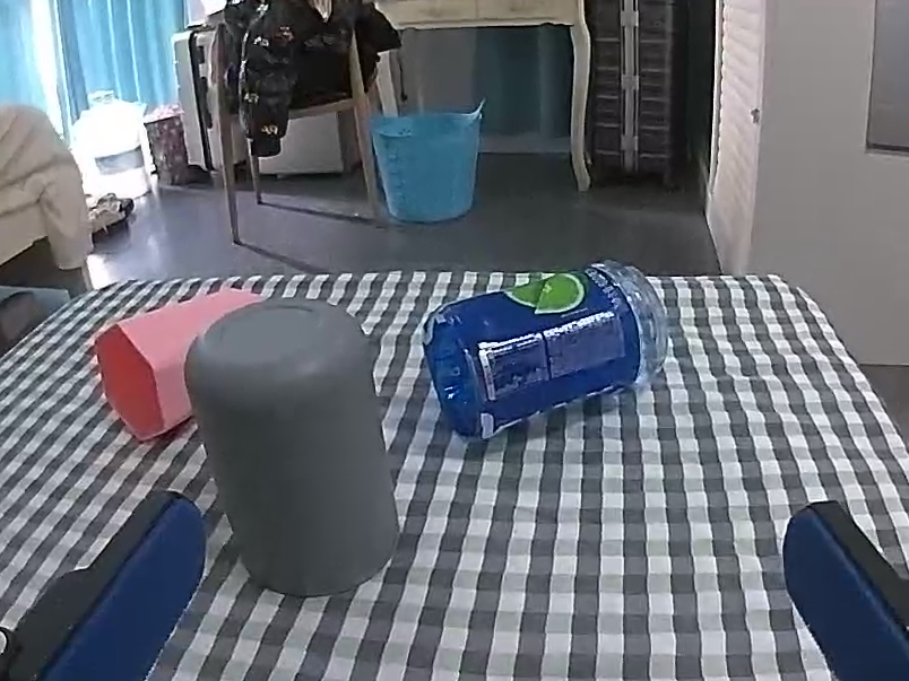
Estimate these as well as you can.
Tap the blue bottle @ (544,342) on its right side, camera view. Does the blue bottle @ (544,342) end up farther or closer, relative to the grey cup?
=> closer
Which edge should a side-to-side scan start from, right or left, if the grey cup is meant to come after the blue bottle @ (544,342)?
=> right
